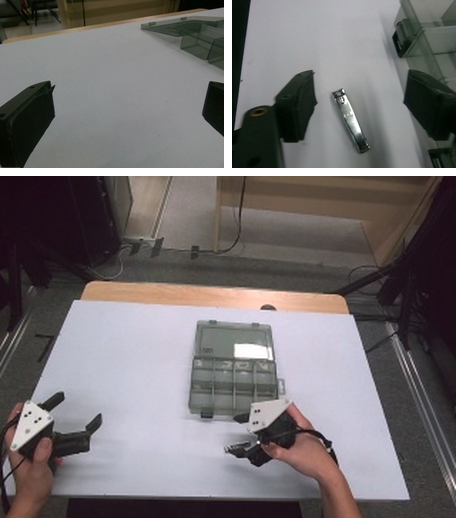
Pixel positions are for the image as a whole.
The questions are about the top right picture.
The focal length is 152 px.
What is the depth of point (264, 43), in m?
0.162
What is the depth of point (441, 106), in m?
0.073
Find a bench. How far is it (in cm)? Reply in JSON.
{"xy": [341, 45], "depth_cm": 16.7}
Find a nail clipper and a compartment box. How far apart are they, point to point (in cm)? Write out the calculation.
Nail clipper: at (350, 120), depth: about 12.8 cm
Compartment box: at (453, 45), depth: about 15.7 cm
Offset in the image plane: about 12.9 cm
Depth offset = 15.7 - 12.8 = 2.9 cm
Total distance = sqrt(offset in the image plane^2 + depth offset^2) = sqrt(12.9^2 + 2.9^2) = 13.2 cm
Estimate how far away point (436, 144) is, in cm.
12.8
